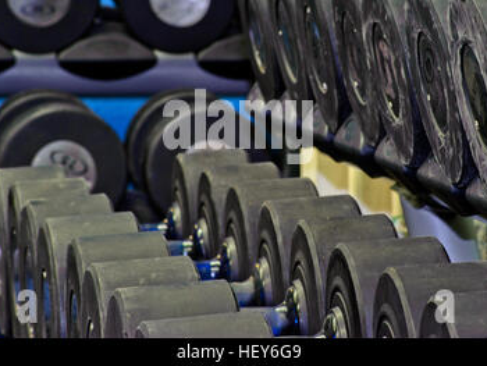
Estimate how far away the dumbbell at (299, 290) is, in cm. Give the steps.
Edges: (137, 333), (394, 226)
Real span ≈ 31.6 cm
Span in the image = sqrt((394 - 137)^2 + (333 - 226)^2) = 278 px
Focal length ≈ 2810 px
Depth = focal length * real span / span in the image = 2810 * 31.6 / 278 = 319.4 cm
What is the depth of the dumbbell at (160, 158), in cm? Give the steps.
Edges: (192, 90), (150, 203)
Real span ≈ 16.7 cm
Span in the image = sqrt((192 - 150)^2 + (203 - 90)^2) = 121 px
Depth = focal length * real span / span in the image = 2810 * 16.7 / 121 = 387.8 cm
